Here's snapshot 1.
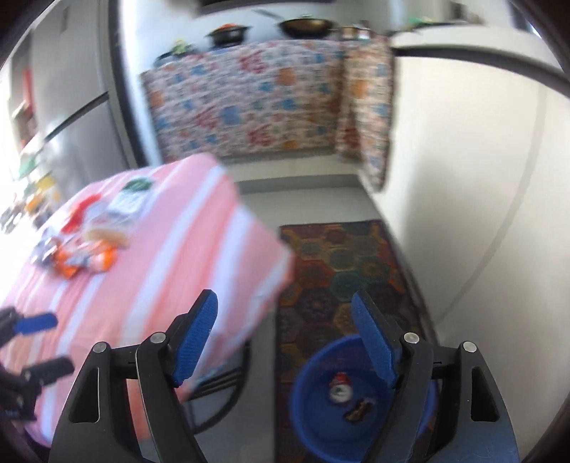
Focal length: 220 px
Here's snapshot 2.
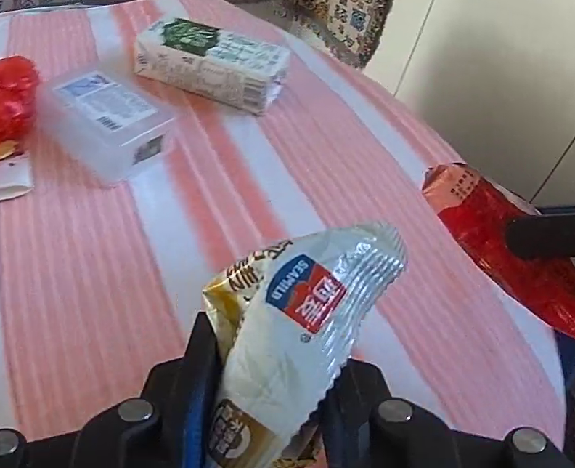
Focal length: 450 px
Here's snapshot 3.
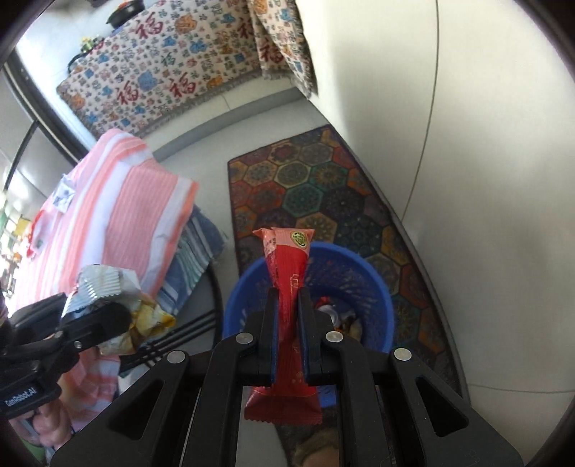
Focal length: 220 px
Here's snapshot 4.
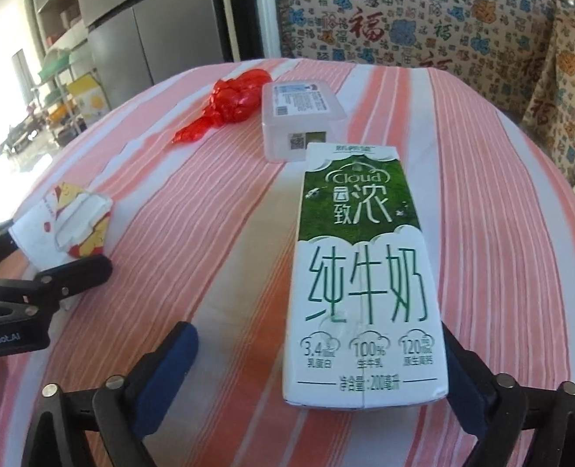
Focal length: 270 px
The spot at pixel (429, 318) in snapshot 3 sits 0.426 metres from the camera.
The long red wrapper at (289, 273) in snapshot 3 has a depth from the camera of 0.127 metres.
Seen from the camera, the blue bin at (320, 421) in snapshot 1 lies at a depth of 0.367 metres.
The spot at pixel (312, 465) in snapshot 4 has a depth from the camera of 0.071 metres.
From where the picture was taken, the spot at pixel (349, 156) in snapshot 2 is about 0.312 metres away.
